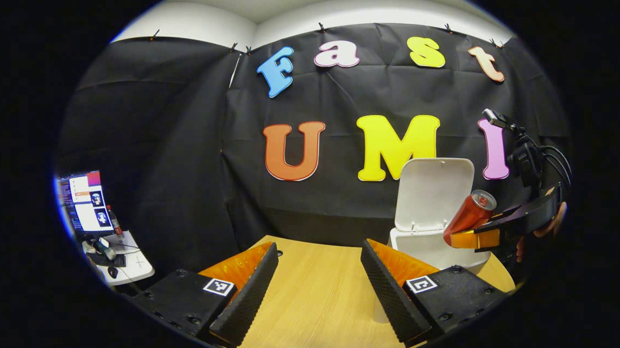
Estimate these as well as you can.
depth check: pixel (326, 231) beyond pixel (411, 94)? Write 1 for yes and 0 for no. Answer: 1
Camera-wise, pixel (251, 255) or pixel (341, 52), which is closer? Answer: Pixel (251, 255)
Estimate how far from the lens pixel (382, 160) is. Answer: Approximately 614 mm
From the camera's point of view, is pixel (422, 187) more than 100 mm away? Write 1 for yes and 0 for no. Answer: 1
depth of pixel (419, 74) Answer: Approximately 508 mm
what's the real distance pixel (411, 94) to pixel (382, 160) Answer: Approximately 340 mm
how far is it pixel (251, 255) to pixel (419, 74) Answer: Approximately 840 mm
